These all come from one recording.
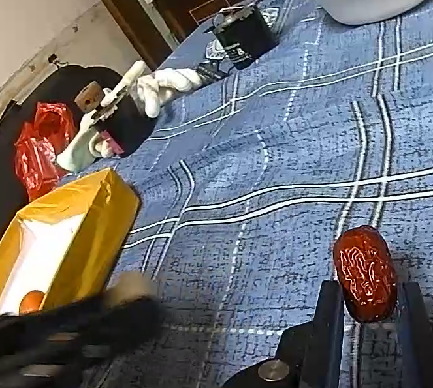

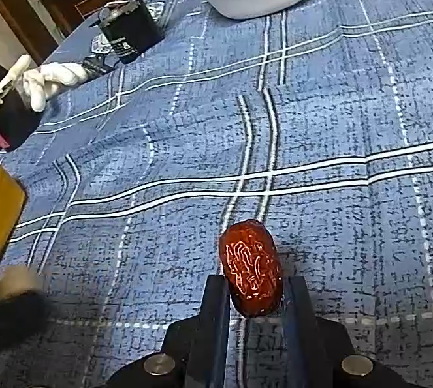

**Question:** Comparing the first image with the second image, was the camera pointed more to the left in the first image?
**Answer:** yes

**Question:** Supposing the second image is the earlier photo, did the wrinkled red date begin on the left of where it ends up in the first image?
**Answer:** yes

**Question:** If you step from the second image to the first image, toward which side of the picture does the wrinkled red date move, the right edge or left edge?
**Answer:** right edge

